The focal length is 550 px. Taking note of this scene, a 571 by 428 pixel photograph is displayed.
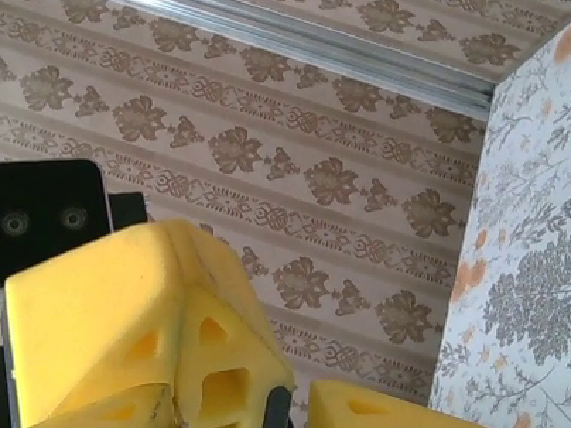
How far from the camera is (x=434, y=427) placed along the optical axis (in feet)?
0.25

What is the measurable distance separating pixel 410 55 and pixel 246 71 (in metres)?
0.23

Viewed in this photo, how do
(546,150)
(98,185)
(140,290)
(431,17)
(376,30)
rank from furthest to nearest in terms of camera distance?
(376,30) > (431,17) > (546,150) > (98,185) > (140,290)

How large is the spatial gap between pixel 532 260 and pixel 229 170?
1.261ft

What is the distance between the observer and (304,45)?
762 millimetres

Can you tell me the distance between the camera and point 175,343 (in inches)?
3.51

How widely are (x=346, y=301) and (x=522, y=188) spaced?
0.26 m

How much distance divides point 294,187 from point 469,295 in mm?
260

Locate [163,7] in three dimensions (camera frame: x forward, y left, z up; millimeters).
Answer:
(758, 173, 292)

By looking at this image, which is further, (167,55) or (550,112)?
(167,55)

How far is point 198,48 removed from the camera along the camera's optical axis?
0.77m

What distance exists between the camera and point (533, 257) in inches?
19.64

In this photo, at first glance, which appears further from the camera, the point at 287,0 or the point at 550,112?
the point at 287,0

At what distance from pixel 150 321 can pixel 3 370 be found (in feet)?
0.27

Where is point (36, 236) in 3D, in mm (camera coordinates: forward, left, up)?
(168, 79, -7)

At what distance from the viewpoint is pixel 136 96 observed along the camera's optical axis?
0.74m

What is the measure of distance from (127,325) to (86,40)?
756 millimetres

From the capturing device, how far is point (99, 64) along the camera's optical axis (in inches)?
29.21

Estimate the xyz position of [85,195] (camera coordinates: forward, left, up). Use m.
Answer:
(0.180, 0.067, 0.006)

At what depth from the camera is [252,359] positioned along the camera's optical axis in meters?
0.10

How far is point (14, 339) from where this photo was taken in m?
0.09

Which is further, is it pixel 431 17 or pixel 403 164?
pixel 403 164

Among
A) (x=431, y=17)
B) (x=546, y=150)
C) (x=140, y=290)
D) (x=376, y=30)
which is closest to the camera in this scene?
(x=140, y=290)
